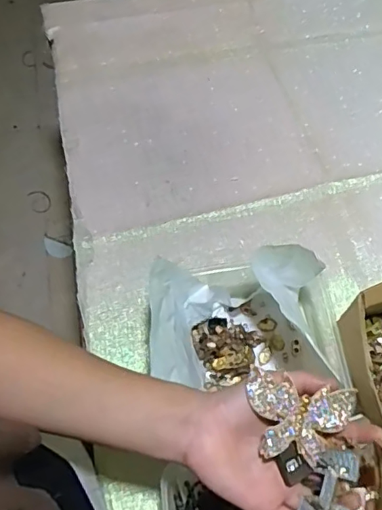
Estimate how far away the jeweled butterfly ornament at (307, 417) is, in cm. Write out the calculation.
Endpoints: (247, 399), (356, 399)
True size ≈ 8.0 cm
Apparent size = 356 - 247 = 109 px
Focal length ≈ 500 px
Depth = focal length × true size / apparent size = 500 × 8.0 / 109 = 36.7 cm
